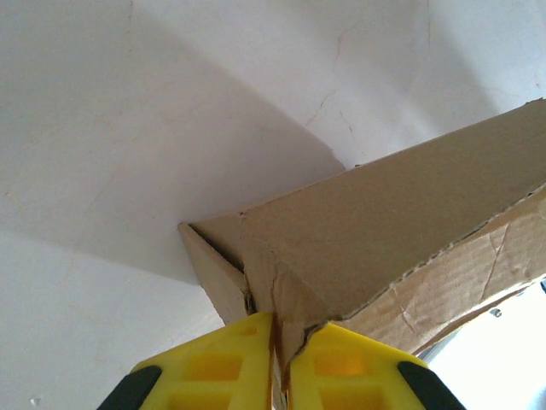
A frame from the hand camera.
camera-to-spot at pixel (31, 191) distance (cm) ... 20.2
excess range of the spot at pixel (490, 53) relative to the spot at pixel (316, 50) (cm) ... 8.2
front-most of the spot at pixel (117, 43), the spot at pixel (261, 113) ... spot at pixel (117, 43)
